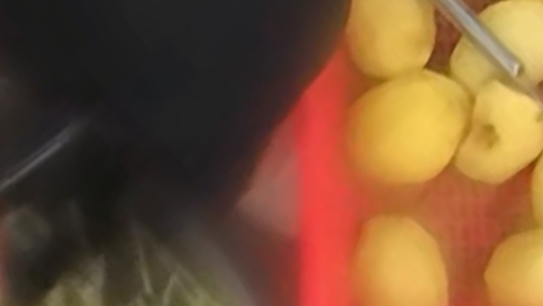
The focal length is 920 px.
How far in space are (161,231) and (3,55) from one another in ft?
0.587

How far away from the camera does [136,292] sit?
64.7 centimetres

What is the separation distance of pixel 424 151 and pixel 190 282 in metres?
0.184

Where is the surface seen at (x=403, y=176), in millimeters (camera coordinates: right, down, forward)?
(90, 16, 619)

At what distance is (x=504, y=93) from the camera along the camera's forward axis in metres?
0.585

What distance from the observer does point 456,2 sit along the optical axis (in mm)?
602

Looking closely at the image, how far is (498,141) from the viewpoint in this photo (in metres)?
0.589

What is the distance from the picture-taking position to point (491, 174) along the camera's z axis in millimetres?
601

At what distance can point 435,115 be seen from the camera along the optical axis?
0.608 m

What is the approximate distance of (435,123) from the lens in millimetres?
609

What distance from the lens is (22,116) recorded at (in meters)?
0.674

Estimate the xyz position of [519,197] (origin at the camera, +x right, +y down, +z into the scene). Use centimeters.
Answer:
(16.8, 3.1, 61.2)

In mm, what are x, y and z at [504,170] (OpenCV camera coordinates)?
(154, 12, 595)

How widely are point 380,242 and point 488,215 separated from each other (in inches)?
3.45

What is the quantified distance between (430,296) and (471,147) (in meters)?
0.103

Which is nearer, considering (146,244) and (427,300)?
(427,300)

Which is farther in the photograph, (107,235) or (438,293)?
(107,235)

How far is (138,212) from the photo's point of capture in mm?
650

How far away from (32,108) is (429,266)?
12.09 inches

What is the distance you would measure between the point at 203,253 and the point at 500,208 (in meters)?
0.207
